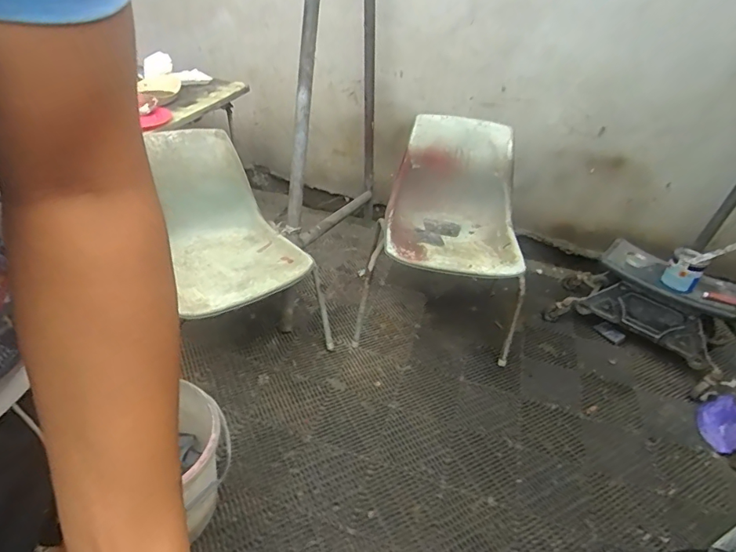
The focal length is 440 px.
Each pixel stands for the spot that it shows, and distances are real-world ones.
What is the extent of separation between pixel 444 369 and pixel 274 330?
62.2 cm

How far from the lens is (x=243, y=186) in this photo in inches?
59.39

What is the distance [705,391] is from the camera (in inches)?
60.27

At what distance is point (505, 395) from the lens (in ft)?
4.891

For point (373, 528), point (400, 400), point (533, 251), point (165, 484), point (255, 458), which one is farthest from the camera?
point (533, 251)

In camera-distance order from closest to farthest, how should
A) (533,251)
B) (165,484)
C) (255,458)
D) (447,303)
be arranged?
(165,484), (255,458), (447,303), (533,251)

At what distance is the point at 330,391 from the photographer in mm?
1436

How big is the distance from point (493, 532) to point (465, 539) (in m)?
0.079

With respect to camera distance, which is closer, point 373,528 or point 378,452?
point 373,528

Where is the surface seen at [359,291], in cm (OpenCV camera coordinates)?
(-3.6, 6.3, 182.8)

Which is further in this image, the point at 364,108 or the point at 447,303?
the point at 364,108

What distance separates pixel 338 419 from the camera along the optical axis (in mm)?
1361

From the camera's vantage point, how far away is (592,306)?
1.713 m

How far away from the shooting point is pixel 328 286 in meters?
1.860

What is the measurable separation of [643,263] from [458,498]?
1068 mm

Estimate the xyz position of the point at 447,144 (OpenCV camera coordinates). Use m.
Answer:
(0.283, -0.470, 1.587)

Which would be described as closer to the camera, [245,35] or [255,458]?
[255,458]

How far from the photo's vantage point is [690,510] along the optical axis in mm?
1214

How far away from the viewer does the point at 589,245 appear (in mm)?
2130

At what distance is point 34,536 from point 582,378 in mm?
1591

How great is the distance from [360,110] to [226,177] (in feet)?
3.223

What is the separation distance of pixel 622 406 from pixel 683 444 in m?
0.191

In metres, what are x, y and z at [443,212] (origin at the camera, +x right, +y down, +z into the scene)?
(0.282, -0.239, 1.662)
